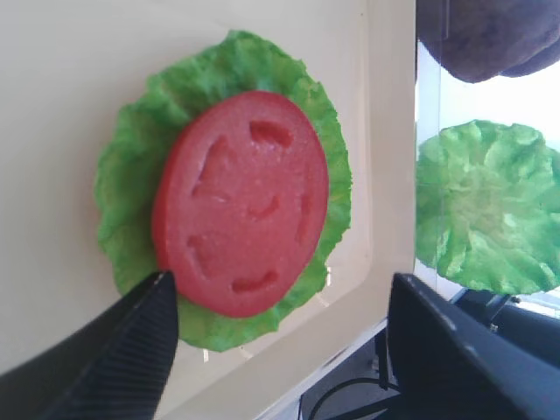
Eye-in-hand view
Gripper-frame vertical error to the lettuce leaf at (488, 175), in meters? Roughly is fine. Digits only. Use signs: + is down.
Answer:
0.02
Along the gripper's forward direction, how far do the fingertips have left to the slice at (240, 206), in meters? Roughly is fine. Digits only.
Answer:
0.04
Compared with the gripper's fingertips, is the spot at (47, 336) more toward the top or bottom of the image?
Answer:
bottom
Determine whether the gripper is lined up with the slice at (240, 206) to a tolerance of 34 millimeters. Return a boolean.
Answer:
true
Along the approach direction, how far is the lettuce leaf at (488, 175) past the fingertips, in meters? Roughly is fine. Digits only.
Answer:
0.15
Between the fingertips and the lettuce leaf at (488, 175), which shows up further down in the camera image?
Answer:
the fingertips
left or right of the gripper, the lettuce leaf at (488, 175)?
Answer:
right
